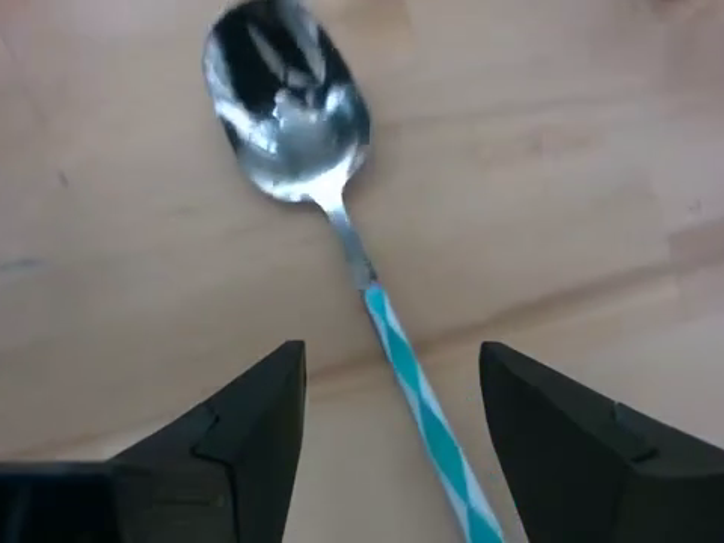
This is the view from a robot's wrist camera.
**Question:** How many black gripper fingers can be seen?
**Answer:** There are two black gripper fingers.

**Question:** Please tell me the depth of the spot at pixel <136, 329> as seen from the camera. Reply in plain English.
**Answer:** The estimated depth of the spot at pixel <136, 329> from the camera is 13.3 cm.

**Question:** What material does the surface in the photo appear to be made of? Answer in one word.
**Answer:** Wood

**Question:** At what distance from the camera does the spot at pixel <510, 503> appear? Reply in plain English.
**Answer:** Measured from the camera, the spot at pixel <510, 503> is 13.0 cm away.

**Question:** Estimate the camera's range to the striped spoon seen at <315, 196>. Reply in plain English.
**Answer:** The z-distance from the camera to the striped spoon seen at <315, 196> is 12.7 cm.

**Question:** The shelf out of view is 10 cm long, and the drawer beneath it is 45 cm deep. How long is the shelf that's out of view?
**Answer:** 10 cm

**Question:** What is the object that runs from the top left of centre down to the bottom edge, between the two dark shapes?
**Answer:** A metal spoon with a patterned handle

